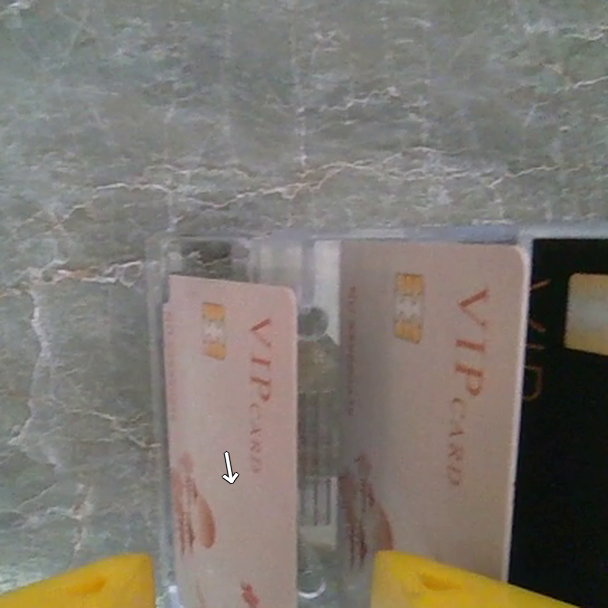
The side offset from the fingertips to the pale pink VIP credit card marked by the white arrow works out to 0.6 cm left.
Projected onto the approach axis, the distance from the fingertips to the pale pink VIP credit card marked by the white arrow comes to 3.1 cm.
